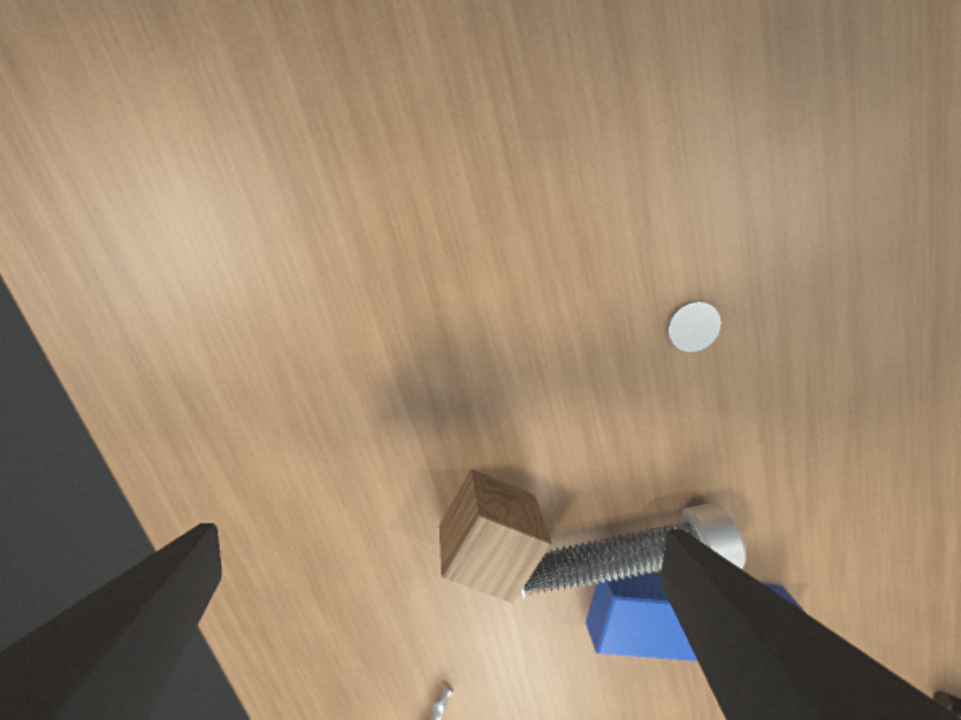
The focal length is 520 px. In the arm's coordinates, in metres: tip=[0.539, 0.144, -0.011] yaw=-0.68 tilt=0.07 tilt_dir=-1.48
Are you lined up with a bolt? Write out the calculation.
Bolt: pixel (635, 551)
Spot straight below the gripper: (434, 416)
Offset right in the image ≈ 0.076 m
Offset up in the image ≈ -0.050 m
Image right, in the arm's axes = (cos(yaw), sin(yaw)) = (cos(-0.68), sin(-0.68)) = (0.778, -0.629)
Image up, in the arm's axes = (-sin(yaw), cos(yaw)) = (0.629, 0.778)
Move = offset right * image right + offset up * image up = 0.076 * (0.778, -0.629) + (-0.050) * (0.629, 0.778) = (0.028, -0.087) m
New position = tip + move = (0.539, 0.144) + (0.028, -0.087) = (0.567, 0.057) m
Distance to move = sqrt(0.028^2 + (-0.087)^2) = 0.091 m
Lined up (within 0.02 m)? 0.091 >= 0.02, so no
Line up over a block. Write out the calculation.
Block: pixel (491, 536)
Spot straight below the gripper: (434, 416)
Offset right in the image ≈ 0.019 m
Offset up in the image ≈ -0.032 m
Image right, in the arm's axes = (cos(yaw), sin(yaw)) = (cos(-0.68), sin(-0.68)) = (0.778, -0.629)
Image up, in the arm's axes = (-sin(yaw), cos(yaw)) = (0.629, 0.778)
Move = offset right * image right + offset up * image up = 0.019 * (0.778, -0.629) + (-0.032) * (0.629, 0.778) = (-0.005, -0.037) m
New position = tip + move = (0.539, 0.144) + (-0.005, -0.037) = (0.534, 0.107) m
Distance to move = sqrt((-0.005)^2 + (-0.037)^2) = 0.037 m
Lined up before the move (within 0.02 m)? 0.037 >= 0.02, so no
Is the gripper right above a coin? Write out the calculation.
Coin: pixel (693, 326)
Spot straight below the gripper: (434, 416)
Offset right in the image ≈ 0.093 m
Offset up in the image ≈ 0.035 m
Image right, in the arm's axes = (cos(yaw), sin(yaw)) = (cos(-0.68), sin(-0.68)) = (0.778, -0.629)
Image up, in the arm's axes = (-sin(yaw), cos(yaw)) = (0.629, 0.778)
Move = offset right * image right + offset up * image up = 0.093 * (0.778, -0.629) + 0.035 * (0.629, 0.778) = (0.094, -0.031) m
New position = tip + move = (0.539, 0.144) + (0.094, -0.031) = (0.633, 0.113) m
Distance to move = sqrt(0.094^2 + (-0.031)^2) = 0.099 m
Lined up (within 0.02 m)? 0.099 >= 0.02, so no
